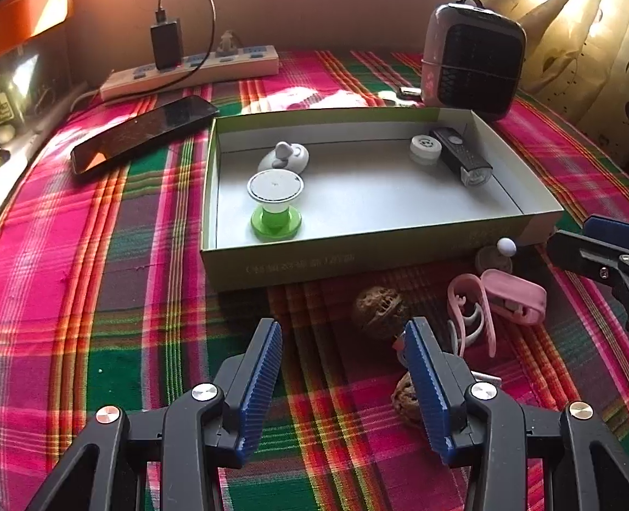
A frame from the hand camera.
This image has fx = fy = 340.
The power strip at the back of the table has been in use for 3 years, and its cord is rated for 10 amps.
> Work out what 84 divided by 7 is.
84 divided by 7 is 12.
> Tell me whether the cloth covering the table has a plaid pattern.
Yes, the cloth has a plaid pattern.
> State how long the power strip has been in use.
3 years
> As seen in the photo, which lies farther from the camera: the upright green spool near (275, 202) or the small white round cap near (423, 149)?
The farther one is the small white round cap.
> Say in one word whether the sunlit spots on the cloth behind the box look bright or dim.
Bright
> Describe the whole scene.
A shallow open box holding a few small objects sits on a colorful table, with a dark phone to its left and a power strip behind it. Walnuts and a pink looped item lie in front of the box. Dark gripper jaws with blue ridged pads reach in from the bottom of the view.
